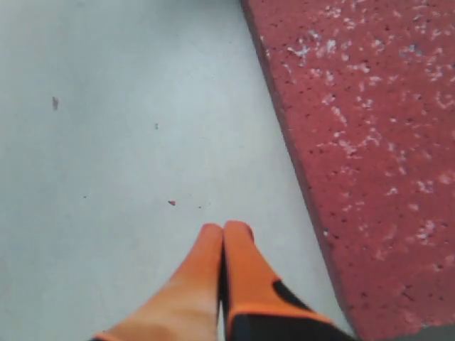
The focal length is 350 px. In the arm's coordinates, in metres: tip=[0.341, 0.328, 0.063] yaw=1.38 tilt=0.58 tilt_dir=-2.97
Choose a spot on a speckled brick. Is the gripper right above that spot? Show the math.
Speckled brick: at (370, 209)
Going straight down, the gripper lands at: (253, 238)
Error right in the image ≈ 0.053 m
Error up in the image ≈ 0.014 m
Image right, in the arm's axes = (cos(yaw), sin(yaw)) = (cos(1.38), sin(1.38)) = (0.190, 0.982)
Image up, in the arm's axes = (-sin(yaw), cos(yaw)) = (-0.982, 0.190)
Move = error right × image right + error up × image up = 0.053 × (0.190, 0.982) + 0.014 × (-0.982, 0.190) = (-0.004, 0.055) m
New position = tip + move = (0.341, 0.328) + (-0.004, 0.055) = (0.337, 0.383) m
Distance to move = √((-0.004)² + 0.055²) = 0.055 m
Lined up (within 0.02 m)? 0.055 ≥ 0.02, so no
